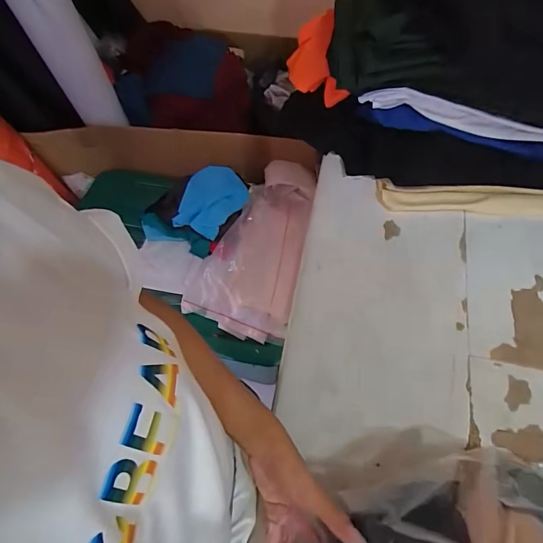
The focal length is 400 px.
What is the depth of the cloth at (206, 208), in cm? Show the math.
Opposite edges: (228, 167), (200, 235)
True size ≈ 17.5 cm
Apparent size = √((228 - 200)² + (235 - 167)²) = 74 px
Distance from the camera = focal length · true size / apparent size = 400 · 17.5 / 74 = 94.6 cm
